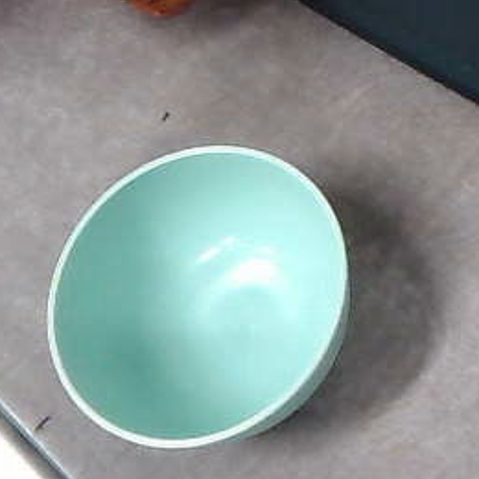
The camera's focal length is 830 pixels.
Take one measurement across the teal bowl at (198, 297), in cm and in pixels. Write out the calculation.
Physical size ~ 11.6 cm
Opposite edges: (198, 148), (198, 444)
Size in the image = 444 - 148 = 296 px
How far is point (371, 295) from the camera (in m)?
0.348
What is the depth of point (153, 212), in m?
0.344
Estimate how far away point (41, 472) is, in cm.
36.6
